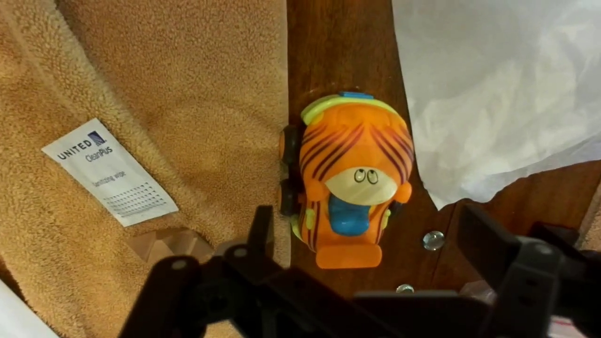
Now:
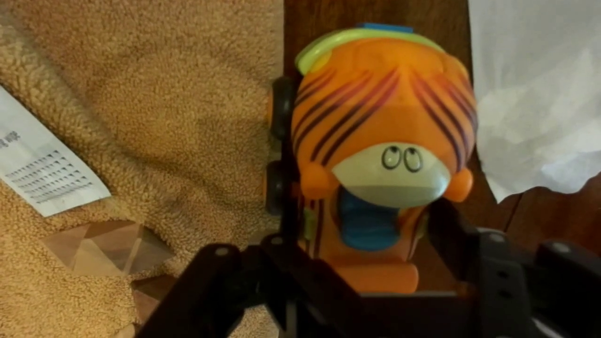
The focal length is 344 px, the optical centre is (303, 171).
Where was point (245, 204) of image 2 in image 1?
hidden
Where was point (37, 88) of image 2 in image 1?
[140, 146]
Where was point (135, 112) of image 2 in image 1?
[192, 155]
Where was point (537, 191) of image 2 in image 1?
[465, 201]
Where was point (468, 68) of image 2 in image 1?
[407, 121]
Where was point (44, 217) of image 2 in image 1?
[124, 227]
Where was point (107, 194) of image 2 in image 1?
[175, 209]
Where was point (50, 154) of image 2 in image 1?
[142, 184]
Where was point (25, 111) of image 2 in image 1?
[133, 159]
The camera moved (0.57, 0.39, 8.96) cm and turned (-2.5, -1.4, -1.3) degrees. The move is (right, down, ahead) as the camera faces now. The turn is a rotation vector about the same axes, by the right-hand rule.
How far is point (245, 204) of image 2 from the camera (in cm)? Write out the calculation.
Match in image 1: hidden, so can't triangulate
Depth by eye ≈ 19.8 cm
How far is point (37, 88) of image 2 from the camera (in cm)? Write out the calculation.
Match in image 1: (140, 146)
Lens distortion: small
Without the rotation = (140, 146) rotated by (2.5, 1.4, 1.3) degrees = (150, 128)
Parallax in x = 150 - 37 = 113 px
Pixels from centre = 150 - 303 = -153 px
Depth = (focal length × move right - pixels from centre × move ahead) / parallax = (344 × 0.57 - (-153) × 8.96) / 113 = (196.08 - (-1370.88)) / 113 = 1566.96 / 113 = 13.9 cm
